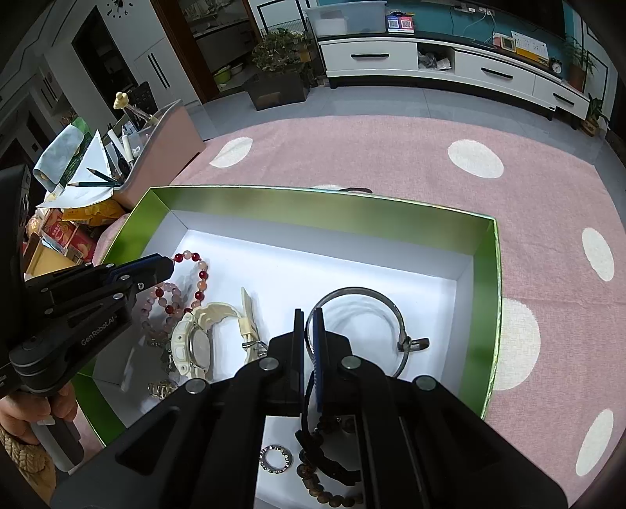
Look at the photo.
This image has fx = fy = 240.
the spot at column 273, row 313 depth value: 7 in.
camera range gap the spot at column 158, row 78 over the spot at column 379, row 349: 60 in.
camera depth of the spot at column 508, row 273: 6 in.
